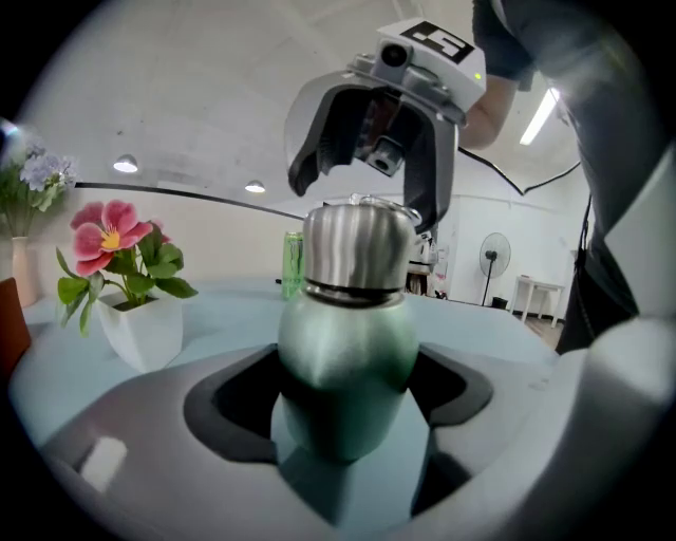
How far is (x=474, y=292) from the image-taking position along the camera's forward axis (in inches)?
91.58

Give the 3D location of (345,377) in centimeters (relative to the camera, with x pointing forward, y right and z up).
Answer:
(7.0, 0.3, -5.5)

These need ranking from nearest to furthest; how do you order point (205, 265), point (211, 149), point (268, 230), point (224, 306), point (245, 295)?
1. point (224, 306)
2. point (245, 295)
3. point (205, 265)
4. point (268, 230)
5. point (211, 149)

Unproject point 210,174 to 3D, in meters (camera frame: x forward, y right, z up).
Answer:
(3.973, -4.266, 3.087)

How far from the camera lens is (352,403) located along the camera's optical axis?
72 mm

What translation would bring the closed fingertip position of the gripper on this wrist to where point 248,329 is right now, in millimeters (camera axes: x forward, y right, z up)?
(80, -130, -30)

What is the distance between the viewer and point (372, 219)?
2.60 inches

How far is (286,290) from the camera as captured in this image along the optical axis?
1.029 ft

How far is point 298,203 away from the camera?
4.49 metres

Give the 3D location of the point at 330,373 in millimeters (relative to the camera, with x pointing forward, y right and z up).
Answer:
(71, -4, -53)

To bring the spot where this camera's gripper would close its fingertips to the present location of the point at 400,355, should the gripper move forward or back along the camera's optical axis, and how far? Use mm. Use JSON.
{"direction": "back", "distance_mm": 34}

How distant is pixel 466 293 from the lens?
2.41m

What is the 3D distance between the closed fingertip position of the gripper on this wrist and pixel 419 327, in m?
0.19

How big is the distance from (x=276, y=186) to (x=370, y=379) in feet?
18.74

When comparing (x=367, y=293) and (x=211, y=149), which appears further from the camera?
(x=211, y=149)

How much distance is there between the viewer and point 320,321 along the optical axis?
7.5 centimetres

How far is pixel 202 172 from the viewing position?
3.73 m

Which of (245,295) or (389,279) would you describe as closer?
(389,279)

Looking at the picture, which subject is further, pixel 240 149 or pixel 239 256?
pixel 240 149

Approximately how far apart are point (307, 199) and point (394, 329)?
4.83 meters

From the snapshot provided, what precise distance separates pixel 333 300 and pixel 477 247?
3.30 m

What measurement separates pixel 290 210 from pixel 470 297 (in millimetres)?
5108

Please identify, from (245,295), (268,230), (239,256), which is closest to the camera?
(245,295)

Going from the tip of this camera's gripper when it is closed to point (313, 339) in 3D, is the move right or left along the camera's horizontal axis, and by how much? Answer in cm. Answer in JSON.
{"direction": "left", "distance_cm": 2.1}

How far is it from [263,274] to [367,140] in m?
0.59

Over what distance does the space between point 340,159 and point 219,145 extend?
5054 millimetres

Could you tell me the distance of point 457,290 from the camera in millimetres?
2499
